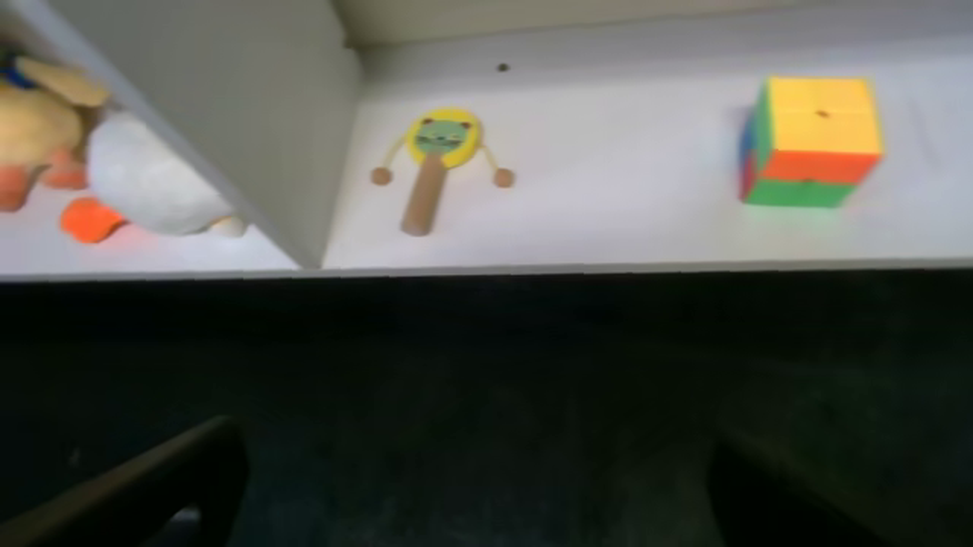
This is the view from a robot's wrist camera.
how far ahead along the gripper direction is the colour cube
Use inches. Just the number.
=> 7.1
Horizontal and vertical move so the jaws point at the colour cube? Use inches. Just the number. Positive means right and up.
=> [6.4, 0.5]
